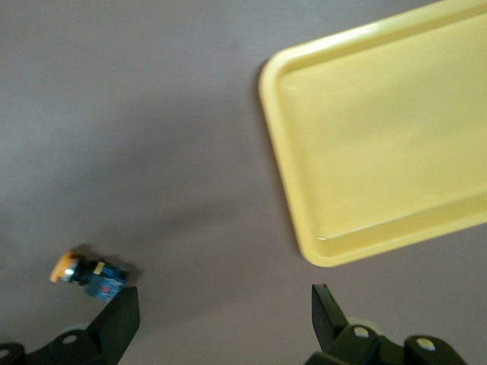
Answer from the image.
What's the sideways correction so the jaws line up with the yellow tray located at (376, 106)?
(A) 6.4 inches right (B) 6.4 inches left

(A)

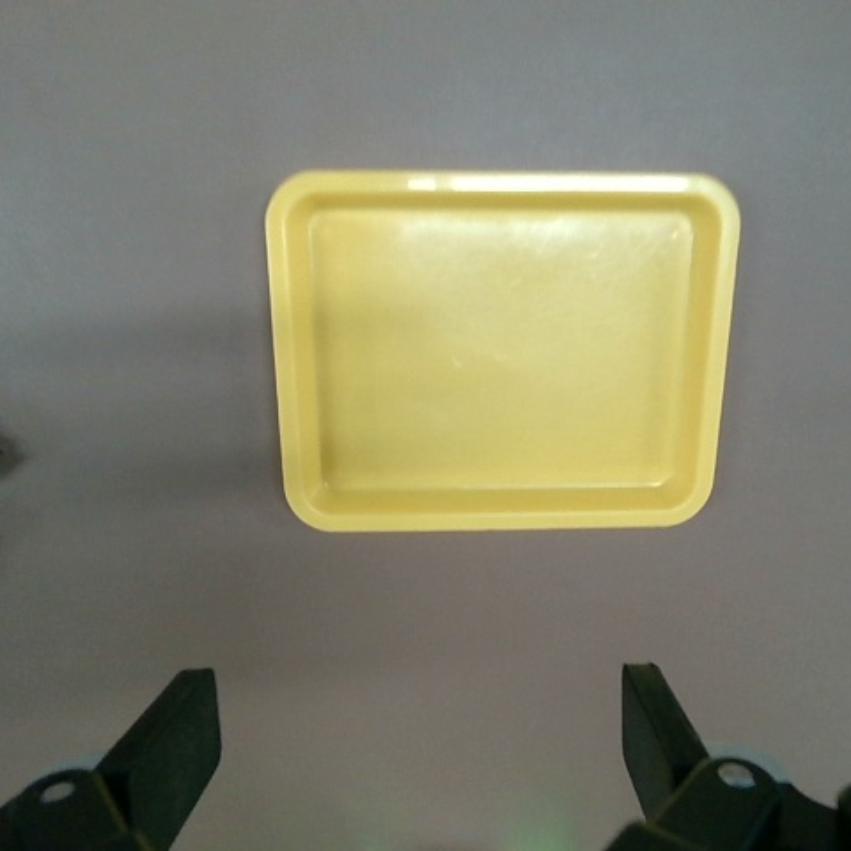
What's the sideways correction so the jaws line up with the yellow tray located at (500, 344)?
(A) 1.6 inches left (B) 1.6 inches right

(B)

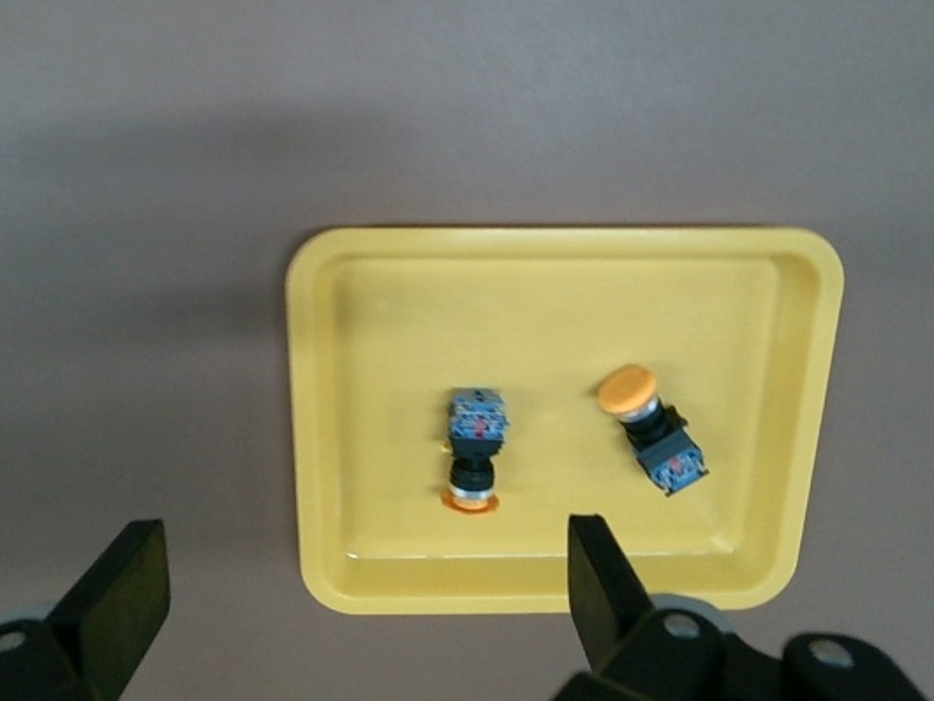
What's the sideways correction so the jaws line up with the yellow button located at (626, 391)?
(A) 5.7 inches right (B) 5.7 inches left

(A)

